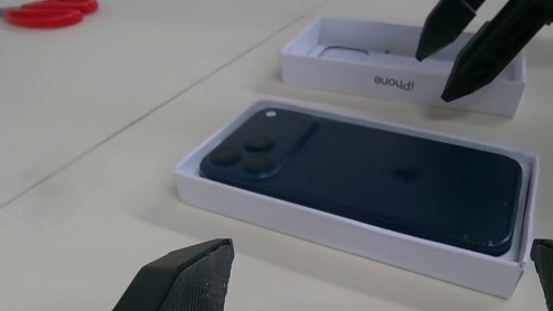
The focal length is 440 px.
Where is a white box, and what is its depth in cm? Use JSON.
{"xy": [354, 237], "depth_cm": 20.4}
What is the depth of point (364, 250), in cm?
20.8
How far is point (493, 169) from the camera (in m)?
0.229
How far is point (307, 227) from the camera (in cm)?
21.3
